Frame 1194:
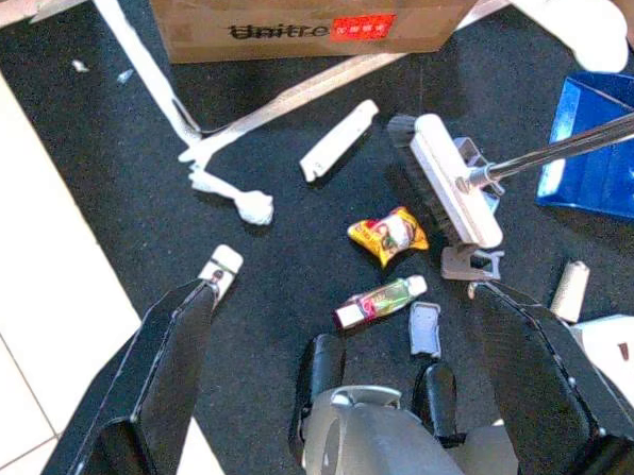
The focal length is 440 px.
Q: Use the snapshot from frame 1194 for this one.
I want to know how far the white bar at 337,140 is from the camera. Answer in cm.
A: 69.4 centimeters
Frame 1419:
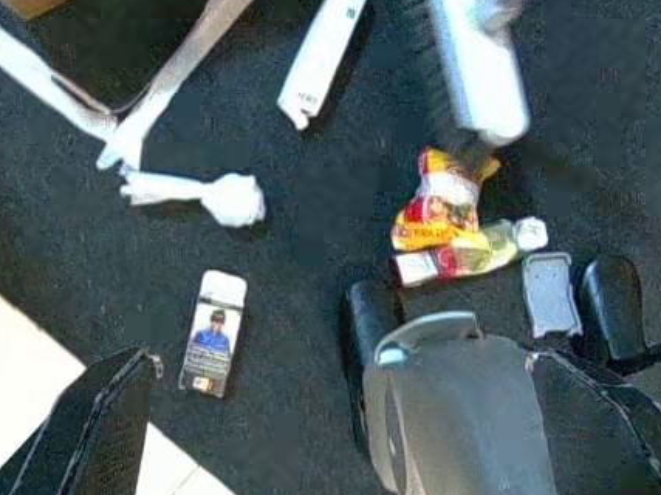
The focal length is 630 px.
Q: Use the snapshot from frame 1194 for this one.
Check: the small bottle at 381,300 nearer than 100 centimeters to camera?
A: yes
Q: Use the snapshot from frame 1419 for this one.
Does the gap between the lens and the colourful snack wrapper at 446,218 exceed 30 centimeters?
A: yes
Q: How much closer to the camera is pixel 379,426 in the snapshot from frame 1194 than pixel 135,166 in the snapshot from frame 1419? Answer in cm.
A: 33.4 centimeters
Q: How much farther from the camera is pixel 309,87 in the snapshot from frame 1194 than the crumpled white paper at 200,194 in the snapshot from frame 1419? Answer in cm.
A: 10.4 centimeters
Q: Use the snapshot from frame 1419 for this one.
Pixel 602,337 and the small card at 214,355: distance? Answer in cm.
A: 39.4 centimeters
